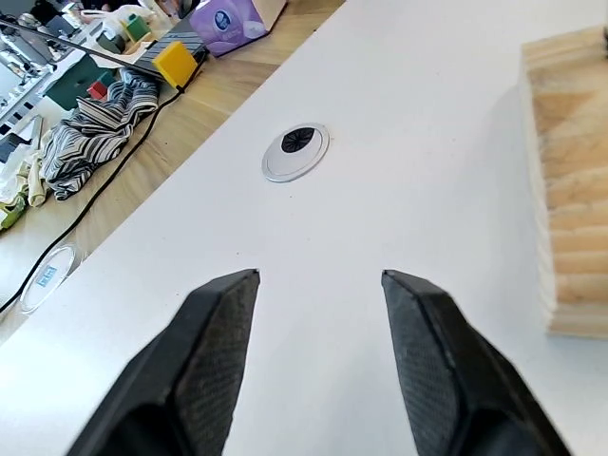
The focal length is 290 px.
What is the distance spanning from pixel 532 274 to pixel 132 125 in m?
0.60

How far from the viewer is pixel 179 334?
6.1cm

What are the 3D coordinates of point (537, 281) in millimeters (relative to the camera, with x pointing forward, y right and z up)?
(117, 90, -12)

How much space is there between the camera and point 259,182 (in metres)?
0.24

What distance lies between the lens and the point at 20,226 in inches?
20.46

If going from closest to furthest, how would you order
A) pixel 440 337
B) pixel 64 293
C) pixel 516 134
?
pixel 440 337 < pixel 516 134 < pixel 64 293

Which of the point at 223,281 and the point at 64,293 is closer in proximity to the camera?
the point at 223,281

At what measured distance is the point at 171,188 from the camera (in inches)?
11.94

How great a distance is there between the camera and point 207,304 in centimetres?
6.8

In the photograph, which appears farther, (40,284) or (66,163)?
(66,163)

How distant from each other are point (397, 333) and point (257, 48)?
19.25 inches

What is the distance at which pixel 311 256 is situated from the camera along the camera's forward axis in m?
0.18

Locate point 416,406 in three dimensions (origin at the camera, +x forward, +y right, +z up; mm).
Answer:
(72, 26, -39)

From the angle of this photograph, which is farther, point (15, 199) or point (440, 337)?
point (15, 199)

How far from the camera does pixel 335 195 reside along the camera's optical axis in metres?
0.20

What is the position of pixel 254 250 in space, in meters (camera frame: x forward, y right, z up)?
(0.205, -0.042, 0.000)

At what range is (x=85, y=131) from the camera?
0.49 m

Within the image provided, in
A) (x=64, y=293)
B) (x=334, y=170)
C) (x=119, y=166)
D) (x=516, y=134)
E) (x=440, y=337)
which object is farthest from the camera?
(x=119, y=166)

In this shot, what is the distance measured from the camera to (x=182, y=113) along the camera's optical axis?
436 millimetres

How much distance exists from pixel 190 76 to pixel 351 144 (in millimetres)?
441

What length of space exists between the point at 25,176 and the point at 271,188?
0.70 m

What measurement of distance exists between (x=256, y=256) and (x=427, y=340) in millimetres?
151

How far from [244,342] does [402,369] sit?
0.154 feet
